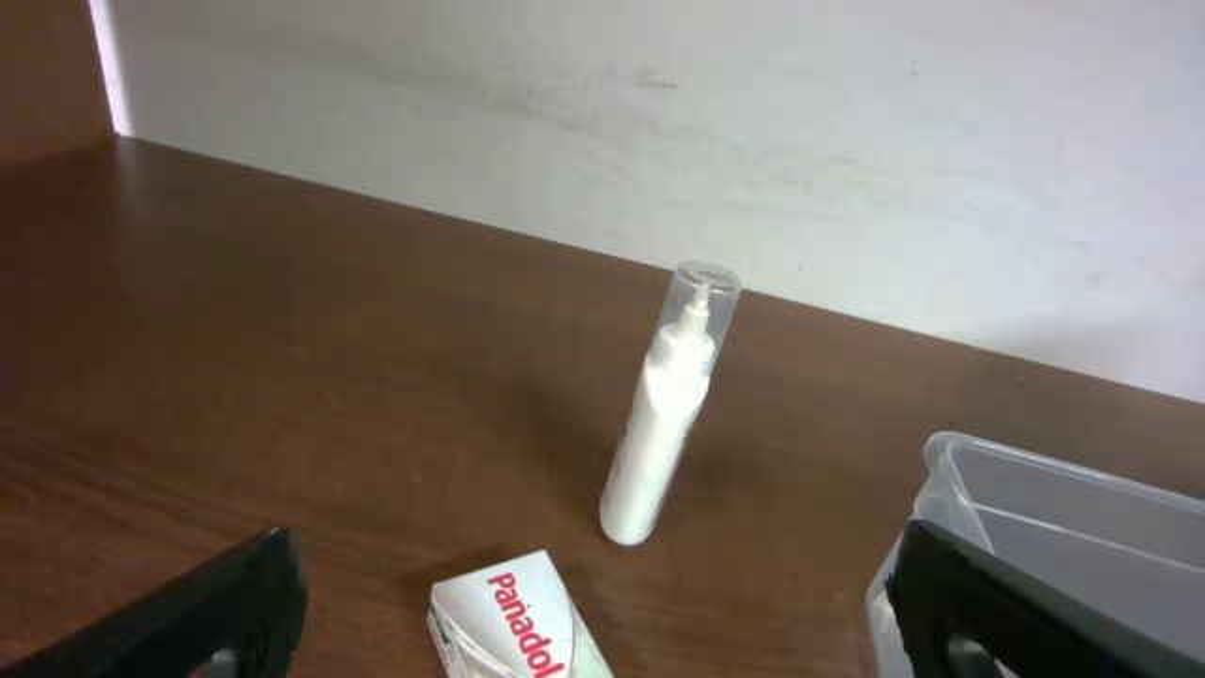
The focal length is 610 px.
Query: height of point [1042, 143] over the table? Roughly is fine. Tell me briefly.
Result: Its height is 0.20 m.
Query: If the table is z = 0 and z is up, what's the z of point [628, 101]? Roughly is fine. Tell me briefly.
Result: It's 0.15 m up.
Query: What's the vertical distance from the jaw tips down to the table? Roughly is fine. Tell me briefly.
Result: The tips are 0.17 m up.
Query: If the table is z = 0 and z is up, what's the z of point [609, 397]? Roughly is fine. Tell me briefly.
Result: It's 0.00 m up.
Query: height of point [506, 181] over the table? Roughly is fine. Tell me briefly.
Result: It's 0.05 m up.
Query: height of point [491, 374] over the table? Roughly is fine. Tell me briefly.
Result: It's 0.00 m up.
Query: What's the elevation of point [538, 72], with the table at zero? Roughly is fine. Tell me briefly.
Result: Its height is 0.16 m.
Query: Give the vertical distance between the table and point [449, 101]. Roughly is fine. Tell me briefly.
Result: Its height is 0.11 m.
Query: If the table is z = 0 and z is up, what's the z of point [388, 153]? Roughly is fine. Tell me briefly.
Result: It's 0.05 m up.
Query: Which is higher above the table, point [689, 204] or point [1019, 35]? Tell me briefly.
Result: It's point [1019, 35].
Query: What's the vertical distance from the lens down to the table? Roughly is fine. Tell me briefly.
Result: It's 0.24 m up.
